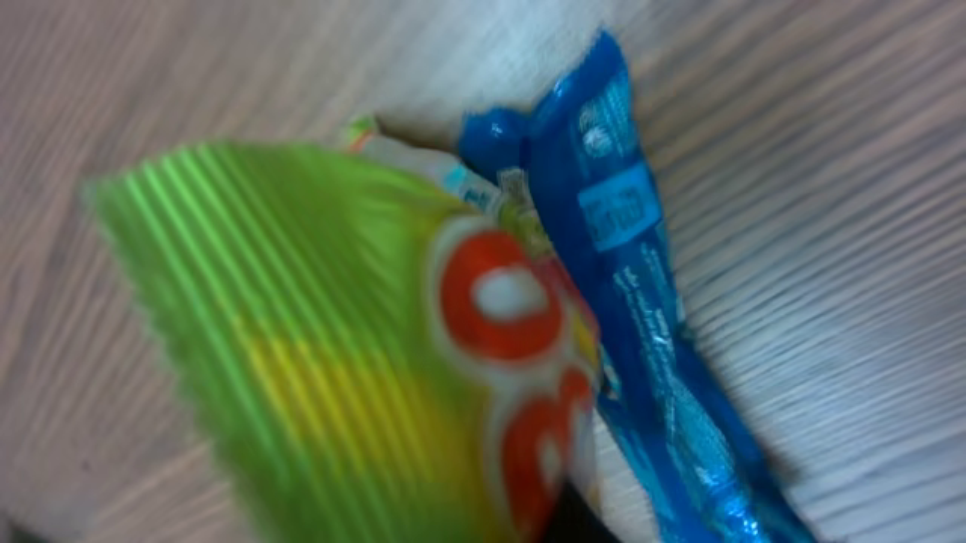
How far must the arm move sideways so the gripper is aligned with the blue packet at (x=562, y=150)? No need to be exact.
My estimate is 0.03 m to the right.
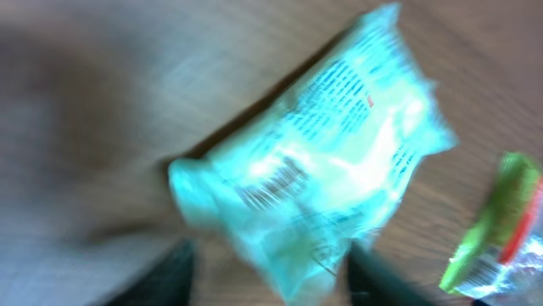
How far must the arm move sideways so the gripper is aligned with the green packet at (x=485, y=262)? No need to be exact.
My estimate is 0.18 m to the right.
